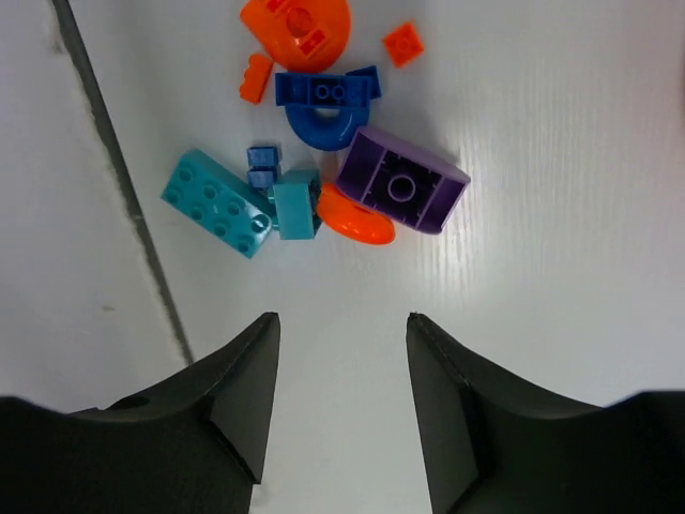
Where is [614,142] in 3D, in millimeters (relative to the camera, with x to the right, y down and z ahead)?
(140, -63, 221)

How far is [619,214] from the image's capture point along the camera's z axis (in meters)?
0.237

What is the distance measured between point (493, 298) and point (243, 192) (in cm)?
16.7

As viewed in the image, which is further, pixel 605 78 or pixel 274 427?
pixel 274 427

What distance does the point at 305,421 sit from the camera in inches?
13.03

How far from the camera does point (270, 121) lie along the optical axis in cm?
23.7

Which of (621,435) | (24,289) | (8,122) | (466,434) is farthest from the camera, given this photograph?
(24,289)

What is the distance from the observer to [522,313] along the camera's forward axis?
270mm

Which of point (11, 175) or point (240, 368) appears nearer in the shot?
point (240, 368)

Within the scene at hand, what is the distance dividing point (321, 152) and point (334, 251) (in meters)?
0.061

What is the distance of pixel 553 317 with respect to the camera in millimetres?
268

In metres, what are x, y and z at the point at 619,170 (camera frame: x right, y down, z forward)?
(0.146, -0.050, 0.227)

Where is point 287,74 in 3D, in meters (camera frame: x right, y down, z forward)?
(-0.032, -0.094, 0.211)

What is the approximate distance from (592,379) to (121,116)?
0.345 meters

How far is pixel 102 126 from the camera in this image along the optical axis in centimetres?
24.8

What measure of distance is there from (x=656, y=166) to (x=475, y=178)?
0.095m

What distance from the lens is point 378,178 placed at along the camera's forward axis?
205 millimetres

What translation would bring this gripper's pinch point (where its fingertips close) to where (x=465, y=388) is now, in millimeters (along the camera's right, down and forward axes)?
(25, 3, -66)

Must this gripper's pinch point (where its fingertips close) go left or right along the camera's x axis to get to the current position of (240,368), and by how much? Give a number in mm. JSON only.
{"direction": "left", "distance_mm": 22}

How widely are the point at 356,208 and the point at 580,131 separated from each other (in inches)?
4.93

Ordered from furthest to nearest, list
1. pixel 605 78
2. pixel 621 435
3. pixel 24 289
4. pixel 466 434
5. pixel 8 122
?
pixel 24 289
pixel 8 122
pixel 605 78
pixel 466 434
pixel 621 435

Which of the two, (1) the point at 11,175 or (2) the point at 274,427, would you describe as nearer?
(1) the point at 11,175

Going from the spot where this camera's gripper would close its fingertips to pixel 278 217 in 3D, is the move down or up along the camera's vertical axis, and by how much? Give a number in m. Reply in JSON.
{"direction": "up", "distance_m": 0.045}

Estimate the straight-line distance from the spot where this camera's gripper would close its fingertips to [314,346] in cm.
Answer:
15.6

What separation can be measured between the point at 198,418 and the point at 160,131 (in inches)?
8.76

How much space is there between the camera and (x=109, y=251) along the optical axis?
0.915ft

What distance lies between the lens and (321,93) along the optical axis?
212 millimetres
